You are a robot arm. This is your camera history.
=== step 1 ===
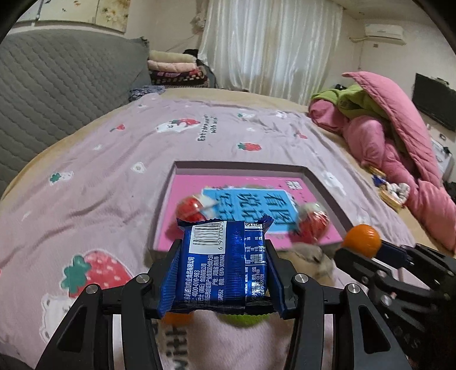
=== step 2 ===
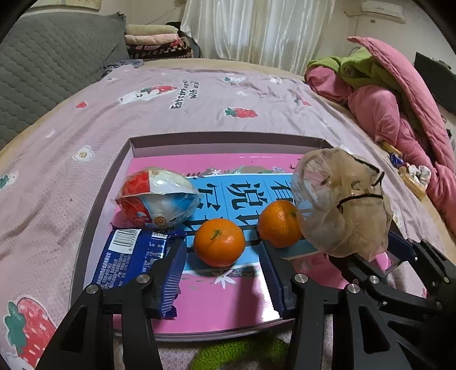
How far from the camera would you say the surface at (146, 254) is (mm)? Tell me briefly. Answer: Roughly 105 millimeters from the viewpoint.
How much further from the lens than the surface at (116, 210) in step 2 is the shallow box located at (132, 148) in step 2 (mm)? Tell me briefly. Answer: By about 66 millimeters.
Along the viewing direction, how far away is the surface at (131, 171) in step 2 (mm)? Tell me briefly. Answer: Roughly 207 millimeters from the viewpoint.
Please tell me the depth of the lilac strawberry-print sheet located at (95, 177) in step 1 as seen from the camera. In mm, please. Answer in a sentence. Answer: Its depth is about 317 millimeters.
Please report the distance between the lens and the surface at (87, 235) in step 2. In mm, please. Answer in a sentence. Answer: It's roughly 108 millimeters from the lens.
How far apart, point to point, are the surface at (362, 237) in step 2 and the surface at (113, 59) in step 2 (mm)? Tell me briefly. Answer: About 1577 millimeters apart.
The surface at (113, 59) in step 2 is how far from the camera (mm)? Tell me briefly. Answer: Approximately 904 millimeters.
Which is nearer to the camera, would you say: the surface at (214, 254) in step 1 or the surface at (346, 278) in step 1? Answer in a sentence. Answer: It's the surface at (214, 254) in step 1.
